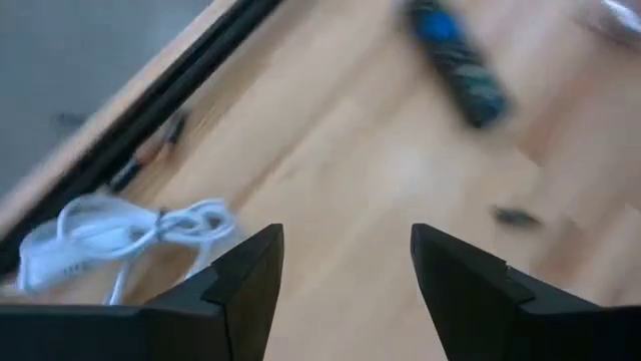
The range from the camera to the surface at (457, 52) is twenty-eight centimetres.
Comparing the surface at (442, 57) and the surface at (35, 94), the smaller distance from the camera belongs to the surface at (442, 57).
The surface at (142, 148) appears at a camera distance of twenty-six centimetres.
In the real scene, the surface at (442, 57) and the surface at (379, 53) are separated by six centimetres, point to point.
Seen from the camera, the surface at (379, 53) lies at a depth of thirty centimetres.
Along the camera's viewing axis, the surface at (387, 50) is thirty centimetres out.
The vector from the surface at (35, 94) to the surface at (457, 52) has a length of one hundred thirty centimetres.
